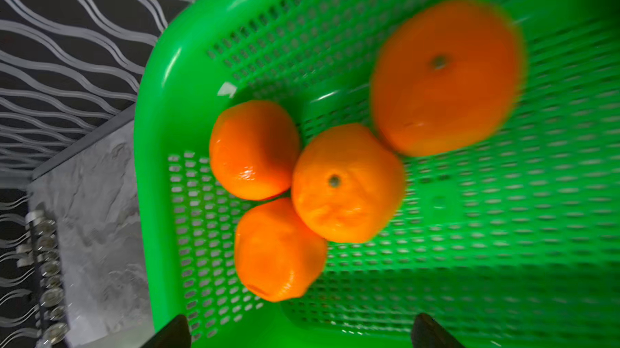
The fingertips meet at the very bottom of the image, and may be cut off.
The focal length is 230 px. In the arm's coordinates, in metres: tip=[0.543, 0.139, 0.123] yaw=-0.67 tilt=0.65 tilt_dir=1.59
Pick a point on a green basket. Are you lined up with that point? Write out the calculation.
Green basket: pixel (507, 250)
Where the gripper would land, going straight down: (359, 268)
Error right in the image ≈ 0.093 m
Error up in the image ≈ 0.023 m
Image right, in the arm's axes = (cos(yaw), sin(yaw)) = (cos(-0.67), sin(-0.67)) = (0.784, -0.621)
Image up, in the arm's axes = (-sin(yaw), cos(yaw)) = (0.621, 0.784)
Move = error right · image right + error up · image up = 0.093 · (0.784, -0.621) + 0.023 · (0.621, 0.784) = (0.087, -0.040) m
New position = tip + move = (0.543, 0.139) + (0.087, -0.040) = (0.630, 0.099) m
Distance to move = √(0.087² + (-0.040)²) = 0.096 m
Lined up (within 0.02 m)? 0.096 ≥ 0.02, so no
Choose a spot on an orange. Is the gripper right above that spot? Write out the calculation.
Orange: pixel (447, 76)
Where the gripper would land, going straight down: (359, 268)
Error right in the image ≈ 0.055 m
Error up in the image ≈ 0.107 m
Image right, in the arm's axes = (cos(yaw), sin(yaw)) = (cos(-0.67), sin(-0.67)) = (0.784, -0.621)
Image up, in the arm's axes = (-sin(yaw), cos(yaw)) = (0.621, 0.784)
Move = error right · image right + error up · image up = 0.055 · (0.784, -0.621) + 0.107 · (0.621, 0.784) = (0.110, 0.050) m
New position = tip + move = (0.543, 0.139) + (0.110, 0.050) = (0.653, 0.189) m
Distance to move = √(0.110² + 0.050²) = 0.121 m
Lined up (within 0.02 m)? 0.121 ≥ 0.02, so no
